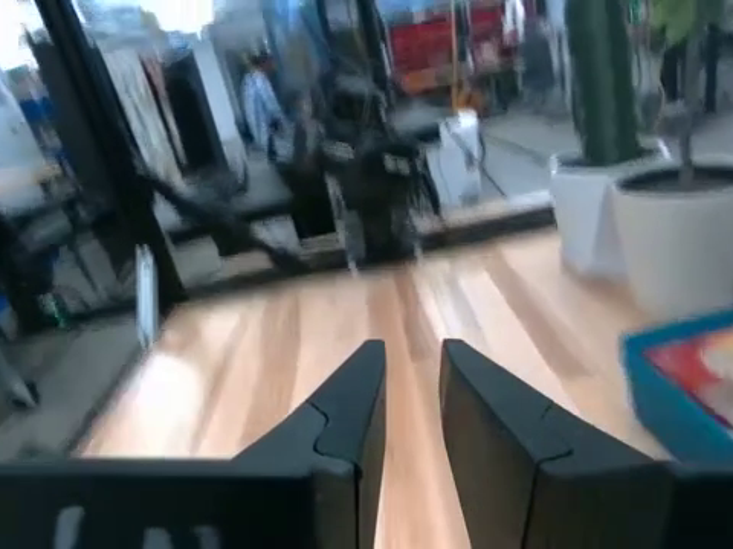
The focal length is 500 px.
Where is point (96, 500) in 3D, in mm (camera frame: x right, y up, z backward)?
(-19, -16, -34)

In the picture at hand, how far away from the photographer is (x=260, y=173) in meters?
1.382

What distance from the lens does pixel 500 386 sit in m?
0.081

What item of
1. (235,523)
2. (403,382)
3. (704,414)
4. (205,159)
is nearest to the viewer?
(235,523)

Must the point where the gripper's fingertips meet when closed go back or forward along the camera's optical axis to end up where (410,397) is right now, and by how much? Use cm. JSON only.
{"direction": "forward", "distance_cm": 37.2}

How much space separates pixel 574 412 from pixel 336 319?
338mm

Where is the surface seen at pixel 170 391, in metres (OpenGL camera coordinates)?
(-0.235, -0.140, -0.588)

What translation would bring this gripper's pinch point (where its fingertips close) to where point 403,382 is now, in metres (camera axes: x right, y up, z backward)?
(0.029, -0.091, -0.396)

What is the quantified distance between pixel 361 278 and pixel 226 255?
0.267 metres

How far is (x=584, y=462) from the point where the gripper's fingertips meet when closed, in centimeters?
5.4

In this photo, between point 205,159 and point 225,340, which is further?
point 205,159

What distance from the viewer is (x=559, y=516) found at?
53 millimetres

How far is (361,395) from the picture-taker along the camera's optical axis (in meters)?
0.077

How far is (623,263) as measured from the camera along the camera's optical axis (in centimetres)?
54.6

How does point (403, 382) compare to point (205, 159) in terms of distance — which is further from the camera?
point (205, 159)

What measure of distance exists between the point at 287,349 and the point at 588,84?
1.507 feet

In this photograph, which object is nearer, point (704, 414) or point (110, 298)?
point (704, 414)

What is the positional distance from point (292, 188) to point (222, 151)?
69.0cm

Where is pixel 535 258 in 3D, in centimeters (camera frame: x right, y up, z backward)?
(24.0, 2.3, -70.6)

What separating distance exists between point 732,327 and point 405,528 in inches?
12.20

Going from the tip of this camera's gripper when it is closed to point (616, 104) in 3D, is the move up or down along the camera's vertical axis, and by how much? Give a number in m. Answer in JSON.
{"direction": "up", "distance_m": 0.202}

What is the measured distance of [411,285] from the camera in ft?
2.333

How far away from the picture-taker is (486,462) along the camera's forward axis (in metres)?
0.074

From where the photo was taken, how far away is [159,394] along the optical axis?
586 mm

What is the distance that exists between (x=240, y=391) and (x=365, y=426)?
52.1 cm

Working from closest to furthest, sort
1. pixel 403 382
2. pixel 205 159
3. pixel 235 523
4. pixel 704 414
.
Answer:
pixel 235 523, pixel 704 414, pixel 403 382, pixel 205 159

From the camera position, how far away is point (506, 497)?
6.7cm
